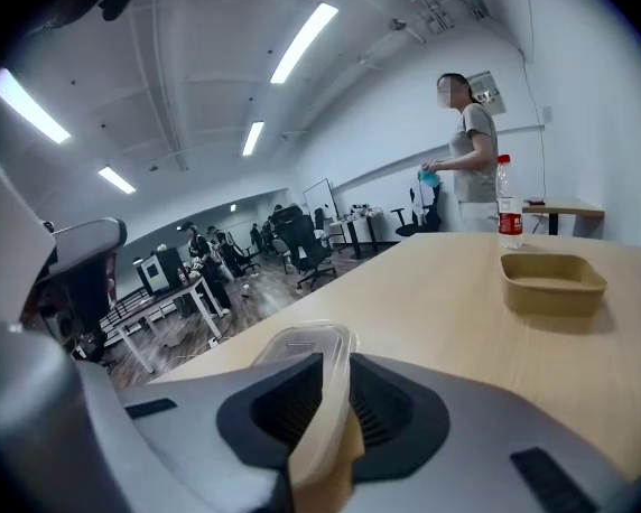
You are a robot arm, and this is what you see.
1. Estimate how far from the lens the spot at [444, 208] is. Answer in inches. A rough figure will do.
Roughly 82 in.
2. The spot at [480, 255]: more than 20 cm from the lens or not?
yes
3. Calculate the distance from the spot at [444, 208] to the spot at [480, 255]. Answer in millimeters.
Just about 2362 mm.
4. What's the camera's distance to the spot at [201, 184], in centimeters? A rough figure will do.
The spot at [201, 184] sits about 391 cm away.
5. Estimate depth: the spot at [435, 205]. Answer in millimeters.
Estimated at 1997 mm.
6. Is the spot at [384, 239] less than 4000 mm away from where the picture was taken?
yes
